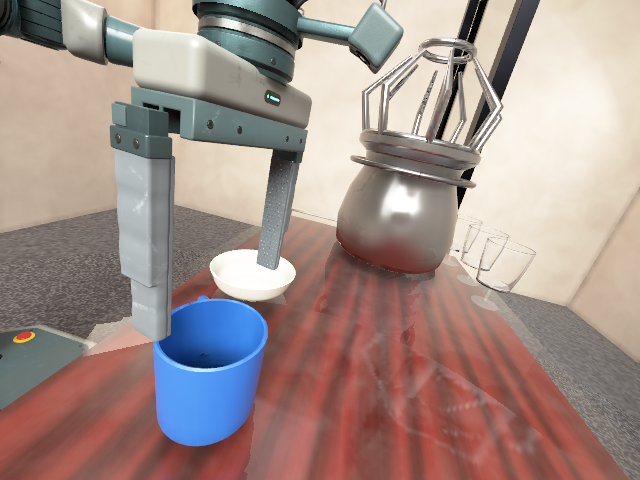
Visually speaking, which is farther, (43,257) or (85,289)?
(43,257)

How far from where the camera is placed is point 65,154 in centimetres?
214.8

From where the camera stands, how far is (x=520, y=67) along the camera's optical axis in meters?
2.206

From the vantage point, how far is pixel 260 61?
16.1cm

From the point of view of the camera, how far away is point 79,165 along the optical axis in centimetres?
227.2

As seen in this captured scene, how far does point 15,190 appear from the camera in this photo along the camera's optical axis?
6.223ft

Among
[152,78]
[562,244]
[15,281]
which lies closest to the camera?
[152,78]

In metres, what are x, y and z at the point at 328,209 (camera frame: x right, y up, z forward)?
(0.090, 0.323, 2.863)

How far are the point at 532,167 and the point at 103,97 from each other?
3.792 meters

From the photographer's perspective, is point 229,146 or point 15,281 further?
point 229,146

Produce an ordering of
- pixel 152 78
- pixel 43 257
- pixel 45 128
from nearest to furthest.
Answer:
pixel 152 78, pixel 43 257, pixel 45 128

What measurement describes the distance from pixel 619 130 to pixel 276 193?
3.268 meters

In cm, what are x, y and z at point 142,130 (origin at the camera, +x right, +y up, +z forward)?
(-8.5, 5.2, 12.9)

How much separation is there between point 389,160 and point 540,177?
2.596 meters

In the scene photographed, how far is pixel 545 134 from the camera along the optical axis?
2.312m

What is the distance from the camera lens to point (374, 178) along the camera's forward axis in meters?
0.624

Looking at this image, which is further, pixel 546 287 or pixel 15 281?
pixel 546 287

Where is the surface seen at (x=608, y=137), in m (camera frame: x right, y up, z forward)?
(2.387, 0.848, 2.238)

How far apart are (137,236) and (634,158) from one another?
11.475ft

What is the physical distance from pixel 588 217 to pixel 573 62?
130.6 cm

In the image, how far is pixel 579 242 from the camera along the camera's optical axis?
2515 millimetres

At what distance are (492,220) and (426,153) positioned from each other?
8.237 ft

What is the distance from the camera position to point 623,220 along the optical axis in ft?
7.759
